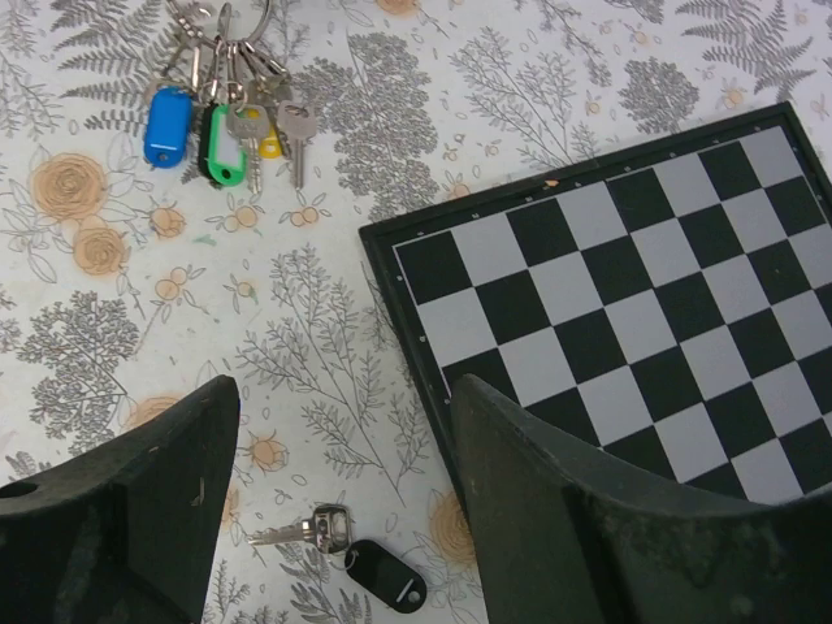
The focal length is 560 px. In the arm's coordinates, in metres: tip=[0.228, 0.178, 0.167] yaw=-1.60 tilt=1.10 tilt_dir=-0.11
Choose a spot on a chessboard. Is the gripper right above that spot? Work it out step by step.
Chessboard: pixel (646, 285)
Spot straight below the gripper: (301, 416)
Error right in the picture ~ 0.202 m
Error up in the picture ~ 0.077 m
Picture right, in the arm's axes = (cos(yaw), sin(yaw)) = (cos(-1.60), sin(-1.60)) = (-0.029, -1.000)
Picture up, in the arm's axes = (-sin(yaw), cos(yaw)) = (1.000, -0.029)
Move = error right * picture right + error up * picture up = 0.202 * (-0.029, -1.000) + 0.077 * (1.000, -0.029) = (0.071, -0.204) m
Target = tip + move = (0.228, 0.178) + (0.071, -0.204) = (0.299, -0.026) m
Length of the move = sqrt(0.071**2 + (-0.204)**2) = 0.216 m
Lined up (within 0.02 m)? 0.216 >= 0.02, so no
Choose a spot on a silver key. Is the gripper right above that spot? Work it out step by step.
Silver key: pixel (298, 122)
Spot straight below the gripper: (301, 416)
Error right in the picture ~ -0.005 m
Error up in the picture ~ 0.174 m
Picture right, in the arm's axes = (cos(yaw), sin(yaw)) = (cos(-1.60), sin(-1.60)) = (-0.029, -1.000)
Picture up, in the arm's axes = (-sin(yaw), cos(yaw)) = (1.000, -0.029)
Move = error right * picture right + error up * picture up = -0.005 * (-0.029, -1.000) + 0.174 * (1.000, -0.029) = (0.174, 0.000) m
Target = tip + move = (0.228, 0.178) + (0.174, 0.000) = (0.402, 0.178) m
Length of the move = sqrt(0.174**2 + 0.000**2) = 0.174 m
Lined up (within 0.02 m)? 0.174 >= 0.02, so no
